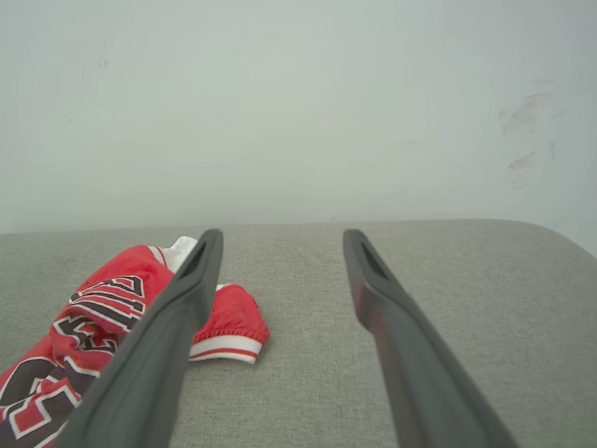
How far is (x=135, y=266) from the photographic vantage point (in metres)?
0.27

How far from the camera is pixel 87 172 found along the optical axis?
24.00 inches

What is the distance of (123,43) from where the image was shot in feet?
1.61

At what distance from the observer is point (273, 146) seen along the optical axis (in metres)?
0.58

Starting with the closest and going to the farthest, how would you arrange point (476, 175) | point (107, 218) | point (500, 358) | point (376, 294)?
point (376, 294) < point (500, 358) < point (476, 175) < point (107, 218)

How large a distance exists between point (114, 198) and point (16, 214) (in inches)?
10.97

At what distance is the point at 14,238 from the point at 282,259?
509 mm

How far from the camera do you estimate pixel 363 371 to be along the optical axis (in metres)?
0.25

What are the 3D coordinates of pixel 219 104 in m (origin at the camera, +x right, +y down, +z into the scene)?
(-0.144, -0.219, 0.540)

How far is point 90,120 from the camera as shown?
556 mm

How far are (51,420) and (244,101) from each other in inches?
19.88

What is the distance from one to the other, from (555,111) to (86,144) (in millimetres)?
879

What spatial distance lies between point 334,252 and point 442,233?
0.521ft

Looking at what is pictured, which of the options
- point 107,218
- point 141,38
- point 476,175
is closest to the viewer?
point 141,38

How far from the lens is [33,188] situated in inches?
24.86

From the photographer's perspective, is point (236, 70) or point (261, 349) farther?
point (236, 70)

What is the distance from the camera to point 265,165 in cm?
59.6

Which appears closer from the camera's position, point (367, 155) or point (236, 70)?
point (236, 70)

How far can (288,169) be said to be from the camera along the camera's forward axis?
59.9 centimetres

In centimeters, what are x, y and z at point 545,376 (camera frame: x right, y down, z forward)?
(19.3, 11.9, 24.1)

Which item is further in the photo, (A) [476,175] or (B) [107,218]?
(B) [107,218]

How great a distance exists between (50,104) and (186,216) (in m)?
0.34

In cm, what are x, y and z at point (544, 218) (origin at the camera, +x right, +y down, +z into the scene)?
(50.3, -1.2, 63.9)
